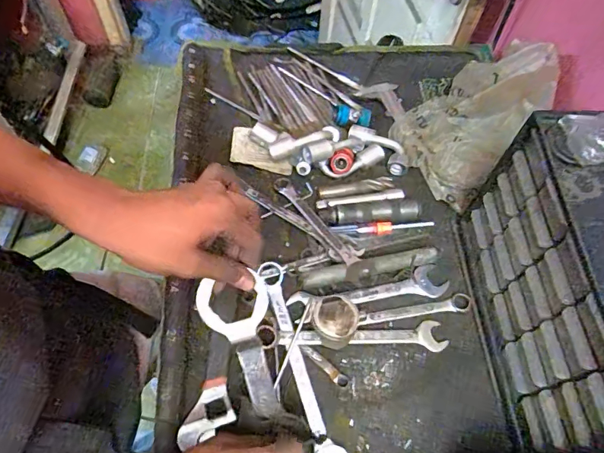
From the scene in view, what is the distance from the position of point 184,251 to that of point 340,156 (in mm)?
327

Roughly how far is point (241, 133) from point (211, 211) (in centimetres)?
32.9

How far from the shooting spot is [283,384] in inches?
19.61

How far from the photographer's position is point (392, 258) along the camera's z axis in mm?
556

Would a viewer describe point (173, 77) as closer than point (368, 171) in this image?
No

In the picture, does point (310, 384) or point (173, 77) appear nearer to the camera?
point (310, 384)

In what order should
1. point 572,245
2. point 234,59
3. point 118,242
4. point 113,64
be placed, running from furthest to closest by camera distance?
point 113,64, point 234,59, point 572,245, point 118,242

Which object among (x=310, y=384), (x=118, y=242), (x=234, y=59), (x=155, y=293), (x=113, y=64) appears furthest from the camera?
(x=113, y=64)

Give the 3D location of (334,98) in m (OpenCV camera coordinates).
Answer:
(0.051, -0.202, 0.705)

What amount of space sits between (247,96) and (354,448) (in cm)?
50.9

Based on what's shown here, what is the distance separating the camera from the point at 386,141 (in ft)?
2.114

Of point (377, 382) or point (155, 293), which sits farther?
point (155, 293)

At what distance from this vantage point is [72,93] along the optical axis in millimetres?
1541

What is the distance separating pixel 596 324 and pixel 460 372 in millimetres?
187

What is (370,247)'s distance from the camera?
58.2cm

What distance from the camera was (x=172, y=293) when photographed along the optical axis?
0.528m

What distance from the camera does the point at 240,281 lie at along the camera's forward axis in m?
0.378

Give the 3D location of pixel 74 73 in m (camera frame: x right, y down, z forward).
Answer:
(-0.775, -0.522, 1.526)

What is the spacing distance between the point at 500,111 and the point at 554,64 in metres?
0.084

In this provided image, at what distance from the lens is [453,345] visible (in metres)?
0.529

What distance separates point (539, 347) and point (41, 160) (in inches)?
18.35

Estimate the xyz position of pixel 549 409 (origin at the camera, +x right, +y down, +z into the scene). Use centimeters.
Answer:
(23.8, 17.6, 43.0)

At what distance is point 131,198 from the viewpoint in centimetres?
33.9
